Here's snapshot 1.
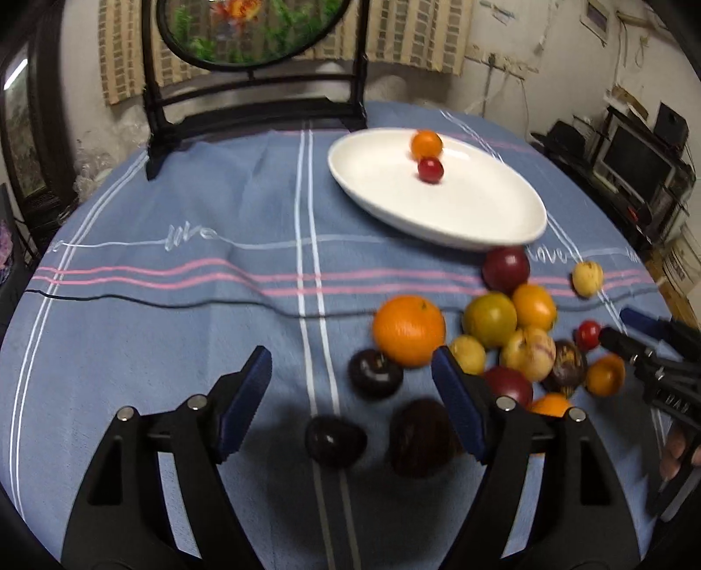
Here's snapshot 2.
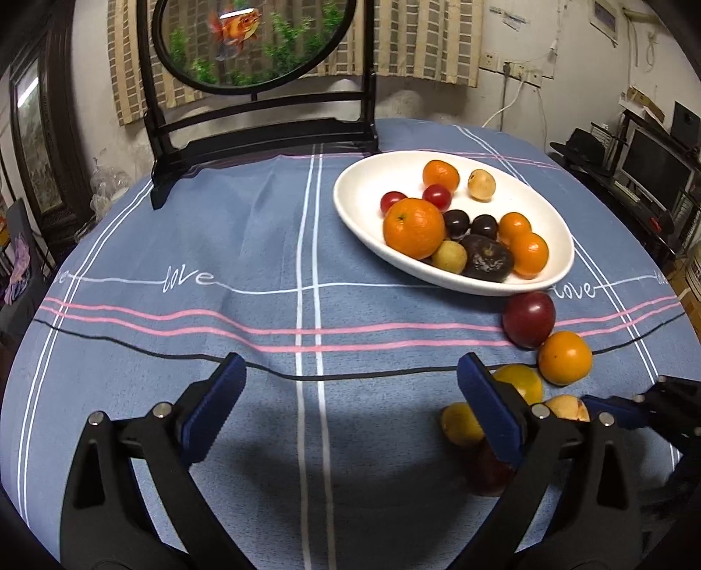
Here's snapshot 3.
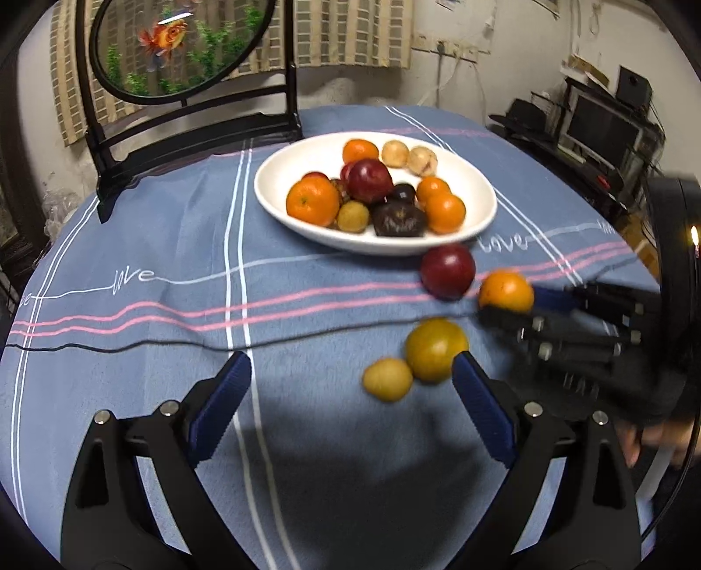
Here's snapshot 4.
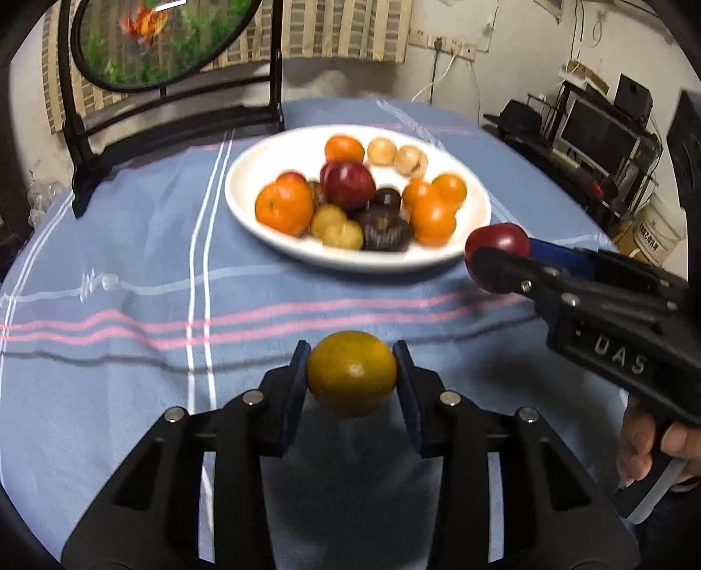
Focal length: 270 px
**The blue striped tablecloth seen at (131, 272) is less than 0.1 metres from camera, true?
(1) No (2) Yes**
1

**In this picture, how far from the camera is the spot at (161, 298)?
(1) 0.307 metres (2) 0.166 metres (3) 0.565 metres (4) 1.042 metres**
2

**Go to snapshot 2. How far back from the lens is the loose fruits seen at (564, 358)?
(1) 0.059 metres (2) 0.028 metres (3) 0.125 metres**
3

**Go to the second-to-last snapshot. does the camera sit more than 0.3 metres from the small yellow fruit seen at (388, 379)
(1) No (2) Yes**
1

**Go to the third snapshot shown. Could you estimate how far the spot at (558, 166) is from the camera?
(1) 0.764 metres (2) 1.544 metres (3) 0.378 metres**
1

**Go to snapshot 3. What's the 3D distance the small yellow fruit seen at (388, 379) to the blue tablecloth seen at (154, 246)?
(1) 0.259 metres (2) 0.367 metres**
1

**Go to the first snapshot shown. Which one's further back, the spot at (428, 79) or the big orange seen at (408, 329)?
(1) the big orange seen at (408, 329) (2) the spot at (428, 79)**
2

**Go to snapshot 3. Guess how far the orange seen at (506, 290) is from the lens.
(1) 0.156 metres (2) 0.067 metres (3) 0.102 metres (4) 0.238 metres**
1

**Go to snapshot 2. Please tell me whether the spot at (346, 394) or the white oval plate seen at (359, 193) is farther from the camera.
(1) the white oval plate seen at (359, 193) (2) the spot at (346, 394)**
1

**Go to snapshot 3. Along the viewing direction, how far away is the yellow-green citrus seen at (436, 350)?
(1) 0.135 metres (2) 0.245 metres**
1

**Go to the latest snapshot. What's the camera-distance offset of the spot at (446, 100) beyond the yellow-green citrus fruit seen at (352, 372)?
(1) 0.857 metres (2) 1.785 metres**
1

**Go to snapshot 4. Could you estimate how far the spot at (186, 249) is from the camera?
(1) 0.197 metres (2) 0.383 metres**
1

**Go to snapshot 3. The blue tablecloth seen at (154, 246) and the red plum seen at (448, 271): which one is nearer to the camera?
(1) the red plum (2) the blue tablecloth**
1

